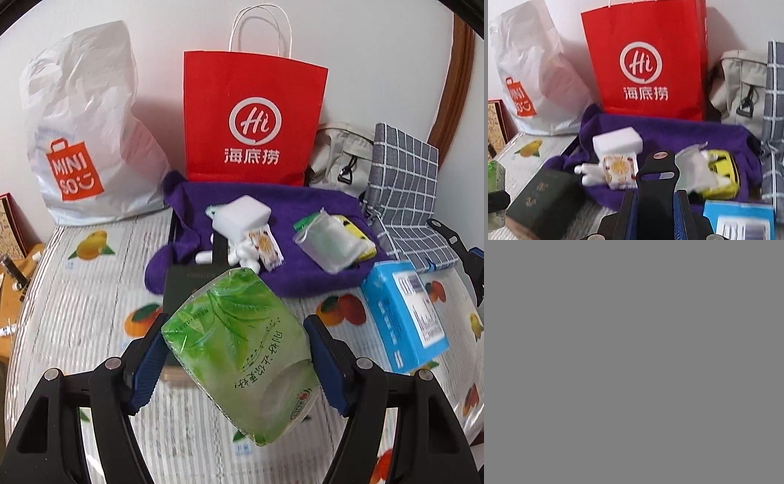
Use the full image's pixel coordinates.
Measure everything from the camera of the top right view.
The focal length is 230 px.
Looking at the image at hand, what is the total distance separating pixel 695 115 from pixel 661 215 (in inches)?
14.12

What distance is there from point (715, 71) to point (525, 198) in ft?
1.430

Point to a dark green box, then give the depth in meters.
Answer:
(544, 209), 0.277 meters

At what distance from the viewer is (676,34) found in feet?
1.234

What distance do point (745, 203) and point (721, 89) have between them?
0.255 metres

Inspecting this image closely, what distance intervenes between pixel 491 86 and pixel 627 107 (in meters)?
0.678

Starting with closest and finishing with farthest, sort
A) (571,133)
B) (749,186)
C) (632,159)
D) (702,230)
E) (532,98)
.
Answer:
1. (702,230)
2. (749,186)
3. (632,159)
4. (532,98)
5. (571,133)

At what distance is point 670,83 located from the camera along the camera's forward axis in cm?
42.8

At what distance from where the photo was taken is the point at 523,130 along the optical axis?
579mm

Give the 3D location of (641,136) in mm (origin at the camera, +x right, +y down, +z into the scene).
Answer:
(12, 34, 477)

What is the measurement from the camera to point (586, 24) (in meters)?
0.424

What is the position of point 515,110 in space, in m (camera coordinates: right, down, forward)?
(-0.307, -0.029, 0.522)

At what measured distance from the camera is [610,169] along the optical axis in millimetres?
361

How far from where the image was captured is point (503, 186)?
201 millimetres

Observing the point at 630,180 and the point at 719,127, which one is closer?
the point at 630,180

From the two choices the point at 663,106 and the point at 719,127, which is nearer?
the point at 719,127

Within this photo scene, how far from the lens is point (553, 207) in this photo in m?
0.286

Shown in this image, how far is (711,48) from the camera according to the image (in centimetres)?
47.6
